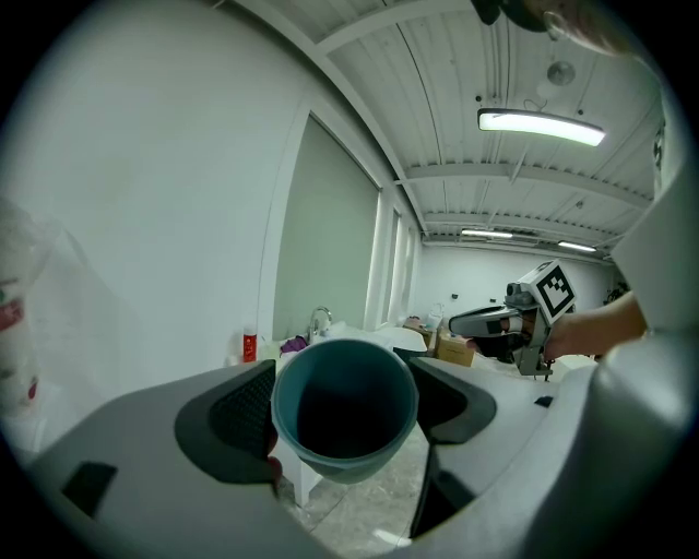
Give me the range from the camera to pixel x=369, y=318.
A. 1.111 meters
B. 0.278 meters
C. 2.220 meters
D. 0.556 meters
C.
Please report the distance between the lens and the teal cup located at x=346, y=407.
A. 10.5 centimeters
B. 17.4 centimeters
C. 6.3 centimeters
A.
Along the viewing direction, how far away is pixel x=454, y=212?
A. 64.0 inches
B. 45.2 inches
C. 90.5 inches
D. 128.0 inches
D.
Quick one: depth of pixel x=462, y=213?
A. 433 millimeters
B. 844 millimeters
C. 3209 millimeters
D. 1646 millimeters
C.
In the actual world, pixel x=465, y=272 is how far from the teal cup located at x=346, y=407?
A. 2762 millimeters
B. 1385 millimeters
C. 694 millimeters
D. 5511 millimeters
D.
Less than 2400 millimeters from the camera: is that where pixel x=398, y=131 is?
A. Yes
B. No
A.
